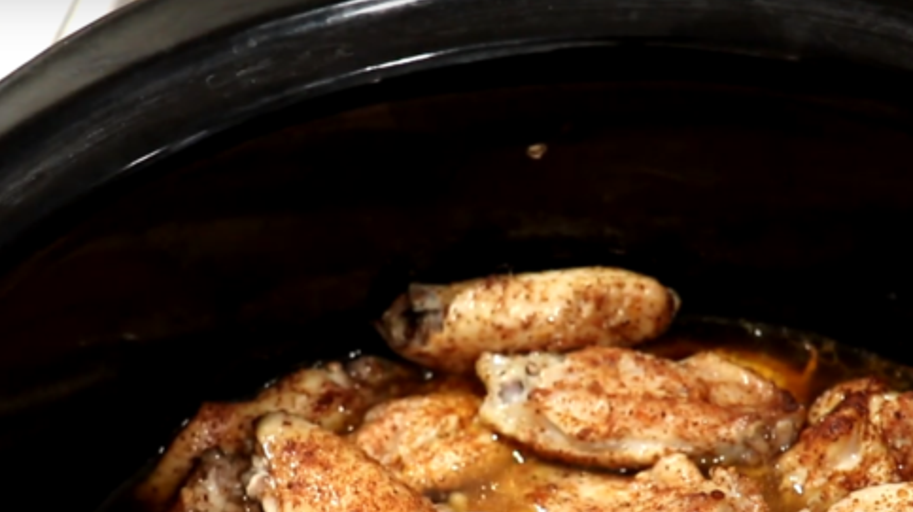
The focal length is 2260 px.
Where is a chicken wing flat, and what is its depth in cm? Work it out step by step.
Position in the image: (636, 409)
Edges: (488, 397), (798, 420)
Size in pixels = √((798 - 488)² + (420 - 397)²) = 311 px
Physical size ≈ 8.2 cm
Depth = focal length · physical size / size in pixels = 2260 · 8.2 / 311 = 59.6 cm
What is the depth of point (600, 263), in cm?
62.6
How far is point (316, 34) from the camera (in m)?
0.569
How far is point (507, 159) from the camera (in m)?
0.592
